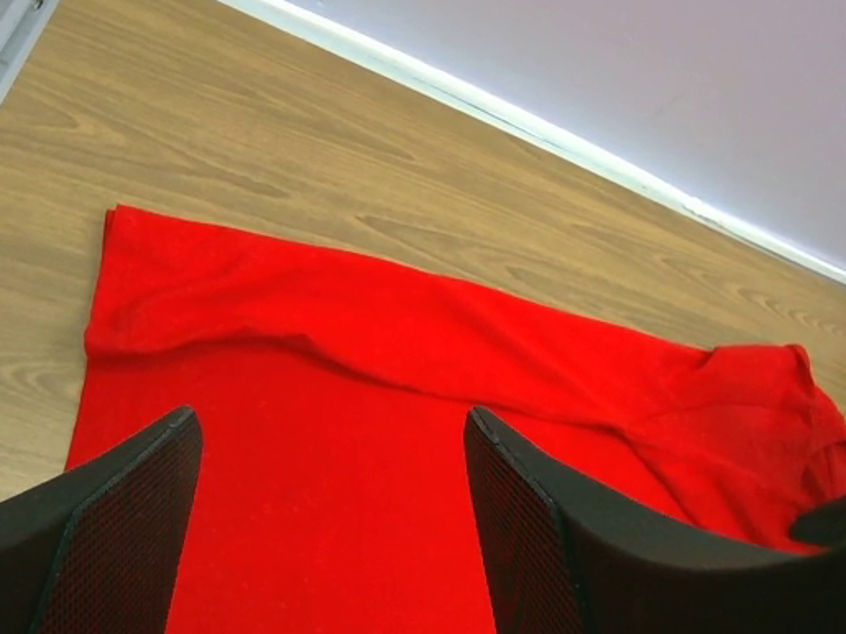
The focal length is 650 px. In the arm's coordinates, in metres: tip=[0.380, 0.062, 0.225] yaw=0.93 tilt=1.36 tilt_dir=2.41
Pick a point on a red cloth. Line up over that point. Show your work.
Red cloth: at (331, 605)
Spot straight below the gripper: (185, 552)
Offset right in the picture ≈ 0.078 m
Offset up in the picture ≈ -0.022 m
Picture right, in the arm's axes = (cos(yaw), sin(yaw)) = (cos(0.93), sin(0.93)) = (0.598, 0.802)
Picture up, in the arm's axes = (-sin(yaw), cos(yaw)) = (-0.802, 0.598)
Move = offset right × picture right + offset up × picture up = 0.078 × (0.598, 0.802) + (-0.022) × (-0.802, 0.598) = (0.064, 0.049) m
Target = tip + move = (0.380, 0.062) + (0.064, 0.049) = (0.444, 0.111) m
Distance to move = √(0.064² + 0.049²) = 0.081 m
Lined up before the move (within 0.02 m)? 0.081 ≥ 0.02, so no
